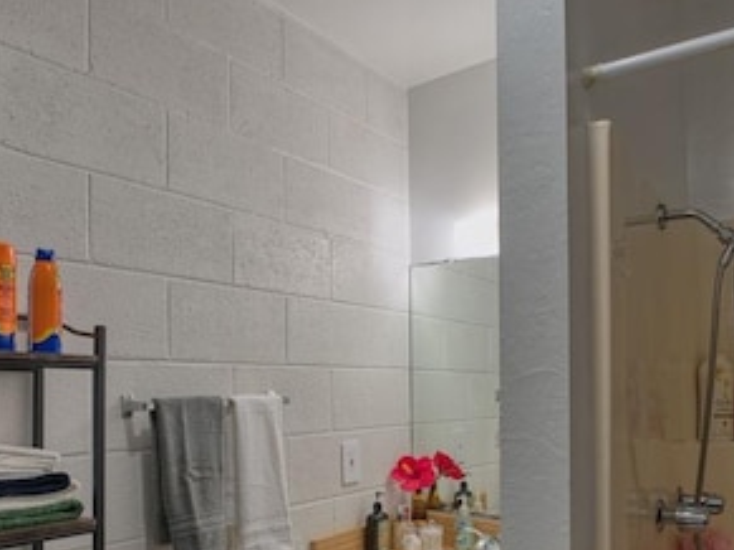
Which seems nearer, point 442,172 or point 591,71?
point 591,71

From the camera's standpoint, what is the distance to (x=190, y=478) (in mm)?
1514

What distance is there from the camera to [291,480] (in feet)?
6.19

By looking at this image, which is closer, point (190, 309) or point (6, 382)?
point (6, 382)

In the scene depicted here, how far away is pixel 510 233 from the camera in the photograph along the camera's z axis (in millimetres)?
1068

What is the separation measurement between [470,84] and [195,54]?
1050 millimetres

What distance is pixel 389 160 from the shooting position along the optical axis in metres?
2.47

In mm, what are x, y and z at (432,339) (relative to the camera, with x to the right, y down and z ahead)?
(245, 258, 2404)

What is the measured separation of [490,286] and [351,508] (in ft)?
3.02

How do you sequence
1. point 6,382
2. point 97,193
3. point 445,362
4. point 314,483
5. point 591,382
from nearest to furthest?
1. point 591,382
2. point 6,382
3. point 97,193
4. point 314,483
5. point 445,362

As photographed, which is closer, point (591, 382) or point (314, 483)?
point (591, 382)

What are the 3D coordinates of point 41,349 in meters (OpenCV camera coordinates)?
(-0.62, 0.15, 1.17)

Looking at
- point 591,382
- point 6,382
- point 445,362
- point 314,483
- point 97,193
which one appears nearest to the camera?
point 591,382

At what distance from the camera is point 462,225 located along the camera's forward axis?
241cm

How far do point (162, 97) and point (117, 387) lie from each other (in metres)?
0.76

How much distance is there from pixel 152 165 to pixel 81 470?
0.77 meters

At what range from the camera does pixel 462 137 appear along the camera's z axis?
2436mm

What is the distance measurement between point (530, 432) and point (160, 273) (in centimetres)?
104

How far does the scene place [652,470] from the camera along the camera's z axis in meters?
1.30

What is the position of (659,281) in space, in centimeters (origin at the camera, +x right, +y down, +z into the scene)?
(63, 2, 140)

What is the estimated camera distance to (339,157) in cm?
223

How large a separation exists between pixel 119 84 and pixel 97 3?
0.59 ft

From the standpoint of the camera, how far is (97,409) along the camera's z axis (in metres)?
1.25
